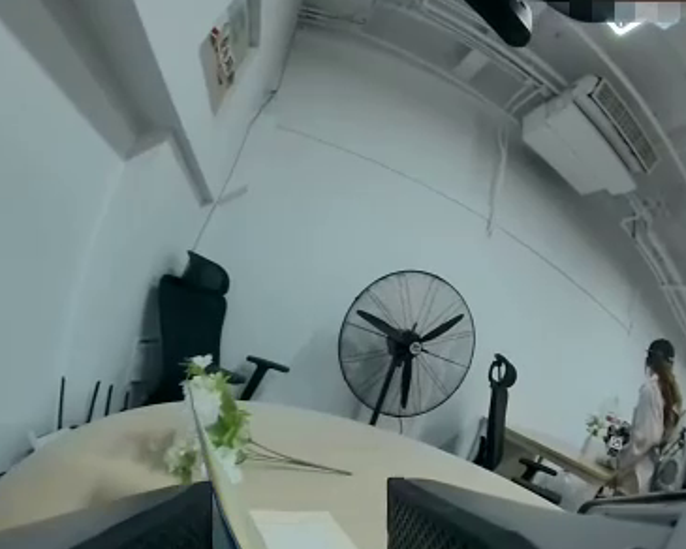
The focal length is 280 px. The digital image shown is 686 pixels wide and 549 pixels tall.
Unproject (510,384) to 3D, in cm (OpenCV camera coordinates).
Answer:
(104.4, 61.8, 155.3)

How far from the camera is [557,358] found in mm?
2374

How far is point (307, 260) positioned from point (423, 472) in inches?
55.54

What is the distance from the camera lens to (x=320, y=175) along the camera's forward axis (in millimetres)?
1867

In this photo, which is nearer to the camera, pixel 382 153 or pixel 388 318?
pixel 388 318

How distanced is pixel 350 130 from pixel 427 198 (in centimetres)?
71.1

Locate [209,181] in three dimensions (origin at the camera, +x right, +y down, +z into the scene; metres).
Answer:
(-0.644, -0.489, 1.334)

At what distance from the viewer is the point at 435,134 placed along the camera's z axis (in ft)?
7.160

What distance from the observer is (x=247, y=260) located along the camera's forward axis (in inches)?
65.19

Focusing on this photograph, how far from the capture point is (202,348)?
1.291 meters

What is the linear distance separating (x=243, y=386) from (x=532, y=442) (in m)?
1.938

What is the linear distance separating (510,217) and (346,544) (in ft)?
8.695

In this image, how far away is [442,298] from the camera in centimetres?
159.4

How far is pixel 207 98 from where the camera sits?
0.978m

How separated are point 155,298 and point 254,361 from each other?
0.634m

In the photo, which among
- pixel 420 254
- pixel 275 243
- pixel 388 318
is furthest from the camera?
pixel 420 254

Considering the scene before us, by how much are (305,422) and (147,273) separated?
0.926 metres

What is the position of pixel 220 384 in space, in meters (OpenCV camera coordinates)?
(-0.151, 0.133, 0.310)

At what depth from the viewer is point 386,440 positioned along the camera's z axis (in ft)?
2.257

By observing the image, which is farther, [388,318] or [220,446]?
[388,318]

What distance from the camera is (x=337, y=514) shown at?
0.281 m

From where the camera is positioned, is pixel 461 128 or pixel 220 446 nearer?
pixel 220 446

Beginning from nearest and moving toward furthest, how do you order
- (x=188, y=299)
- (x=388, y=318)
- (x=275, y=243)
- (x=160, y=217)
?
(x=160, y=217)
(x=188, y=299)
(x=388, y=318)
(x=275, y=243)
